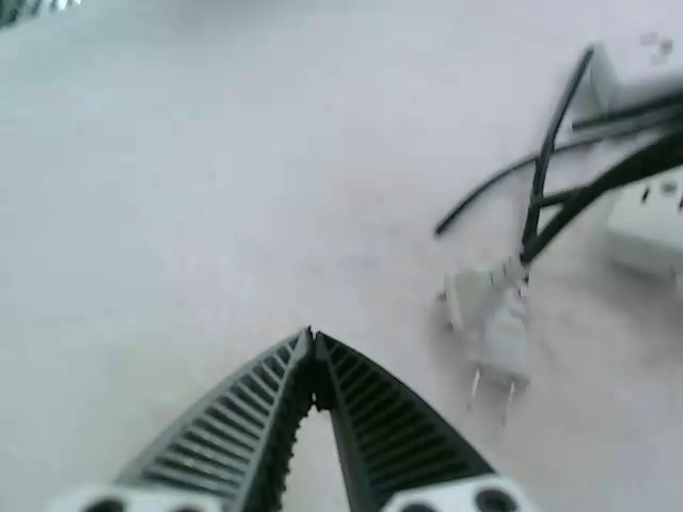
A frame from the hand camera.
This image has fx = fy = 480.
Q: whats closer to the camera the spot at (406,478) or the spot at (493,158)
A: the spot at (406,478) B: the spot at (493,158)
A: A
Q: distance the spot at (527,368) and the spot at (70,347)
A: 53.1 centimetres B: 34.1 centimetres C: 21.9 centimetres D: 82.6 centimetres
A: C
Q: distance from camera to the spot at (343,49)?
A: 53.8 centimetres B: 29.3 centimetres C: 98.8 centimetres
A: B
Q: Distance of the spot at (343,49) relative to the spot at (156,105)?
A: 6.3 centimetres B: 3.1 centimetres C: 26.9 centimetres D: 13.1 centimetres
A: D
